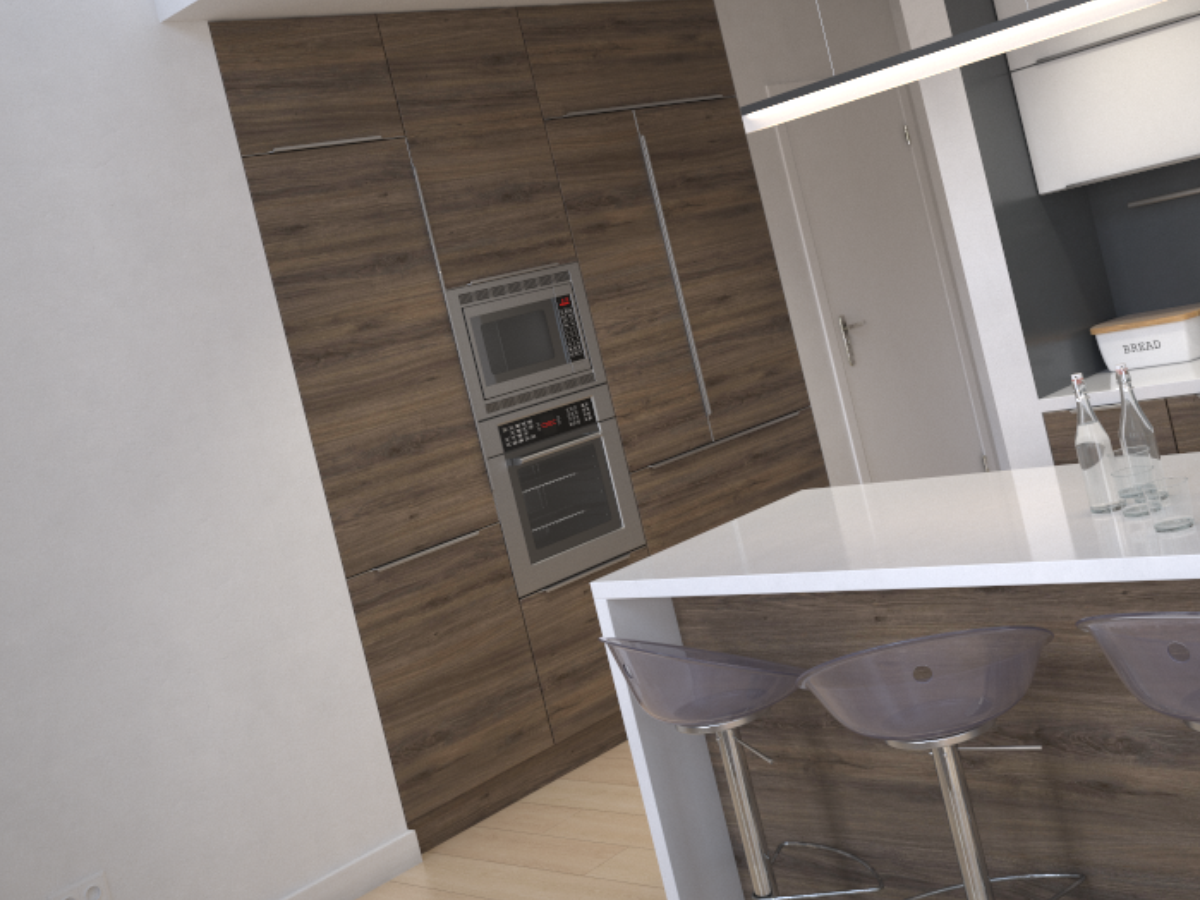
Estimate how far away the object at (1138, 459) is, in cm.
276.8
